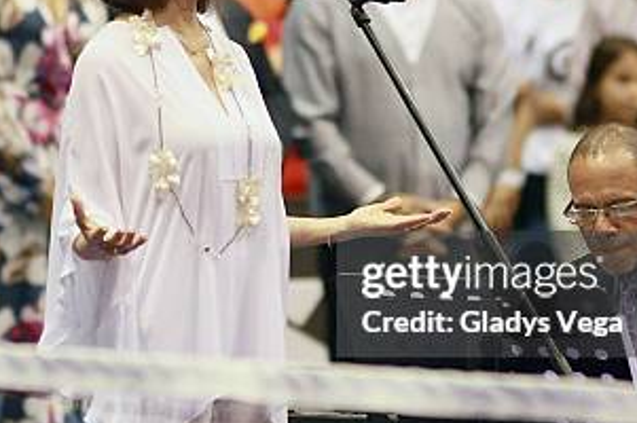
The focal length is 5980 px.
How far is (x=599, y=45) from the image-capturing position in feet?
70.1

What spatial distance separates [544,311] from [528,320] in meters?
0.10

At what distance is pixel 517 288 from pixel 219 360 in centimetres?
196

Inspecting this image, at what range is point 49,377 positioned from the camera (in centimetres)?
1081

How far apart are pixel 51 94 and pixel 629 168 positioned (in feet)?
13.9

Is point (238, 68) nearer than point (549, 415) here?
No

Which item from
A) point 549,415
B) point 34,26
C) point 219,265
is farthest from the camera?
point 34,26

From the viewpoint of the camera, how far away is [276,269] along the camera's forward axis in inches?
491

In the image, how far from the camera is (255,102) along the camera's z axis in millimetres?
12604

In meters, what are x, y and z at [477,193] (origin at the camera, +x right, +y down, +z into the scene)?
(0.52, -0.06, 19.72)

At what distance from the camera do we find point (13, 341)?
17.2 meters

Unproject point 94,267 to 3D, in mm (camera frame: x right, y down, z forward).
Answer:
(-462, 116, 12322)

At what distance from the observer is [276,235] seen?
12.5 meters

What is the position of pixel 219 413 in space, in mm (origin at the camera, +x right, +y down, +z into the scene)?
(-202, 411, 12170)

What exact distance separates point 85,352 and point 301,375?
88 cm

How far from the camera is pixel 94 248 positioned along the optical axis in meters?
11.9

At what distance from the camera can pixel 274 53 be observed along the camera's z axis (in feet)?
73.4

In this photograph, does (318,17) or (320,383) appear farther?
(318,17)

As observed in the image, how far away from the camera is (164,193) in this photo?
12.2 metres

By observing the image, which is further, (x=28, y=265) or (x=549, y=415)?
(x=28, y=265)

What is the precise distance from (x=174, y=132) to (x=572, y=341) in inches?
47.9

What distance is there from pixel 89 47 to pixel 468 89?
8.00m

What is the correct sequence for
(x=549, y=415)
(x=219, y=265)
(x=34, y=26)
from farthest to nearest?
1. (x=34, y=26)
2. (x=219, y=265)
3. (x=549, y=415)
